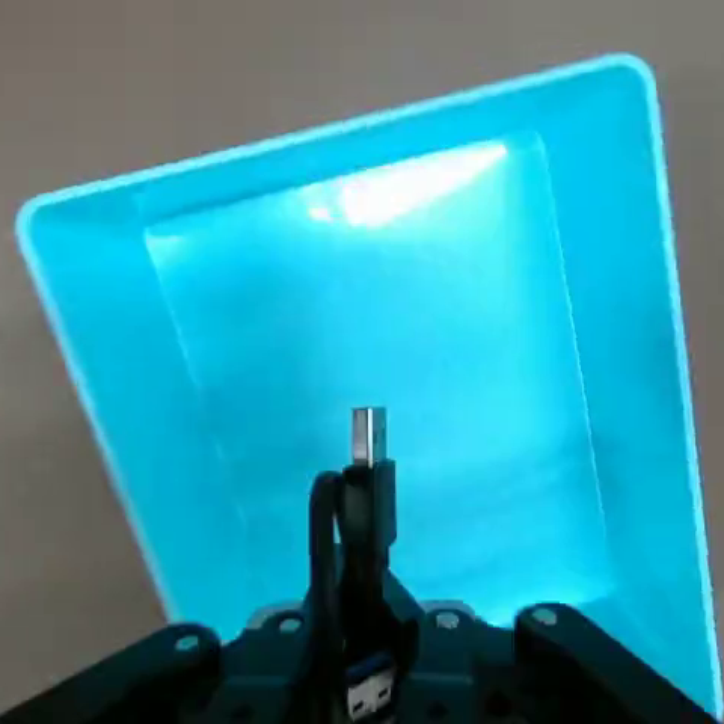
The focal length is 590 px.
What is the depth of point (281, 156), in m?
0.22
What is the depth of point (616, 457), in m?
0.32
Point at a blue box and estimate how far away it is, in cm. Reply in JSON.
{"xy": [456, 260], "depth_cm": 32.1}
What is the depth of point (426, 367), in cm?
33.4
